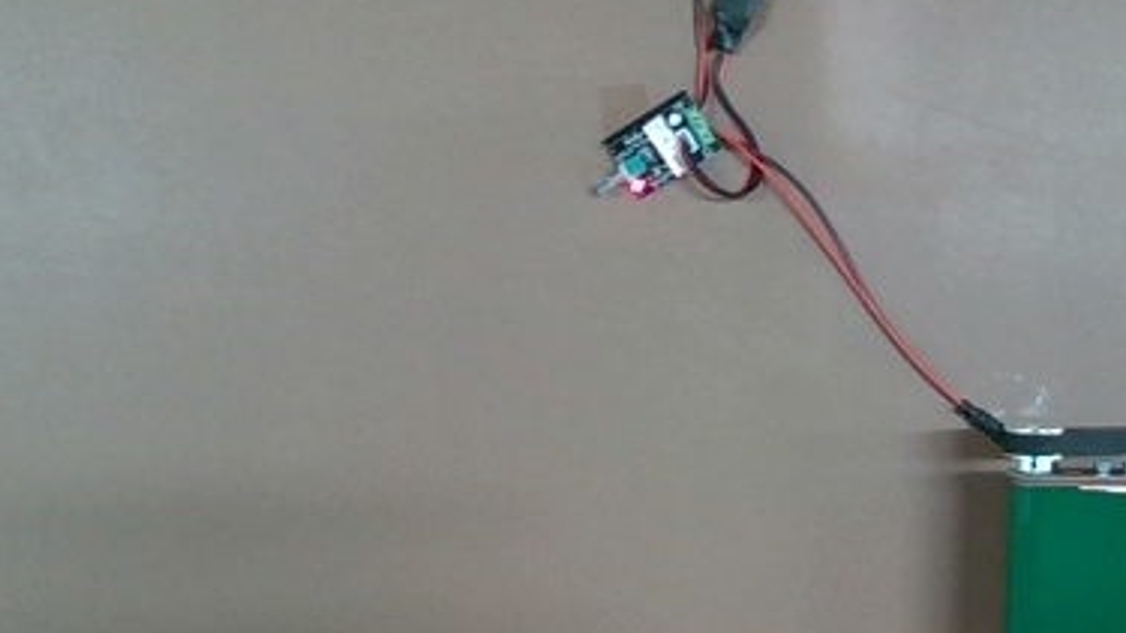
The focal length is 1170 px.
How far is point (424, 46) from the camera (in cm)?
58.5
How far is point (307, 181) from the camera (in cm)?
58.7
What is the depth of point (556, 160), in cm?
59.2
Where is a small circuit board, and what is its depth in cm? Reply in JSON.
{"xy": [671, 136], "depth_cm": 58.3}
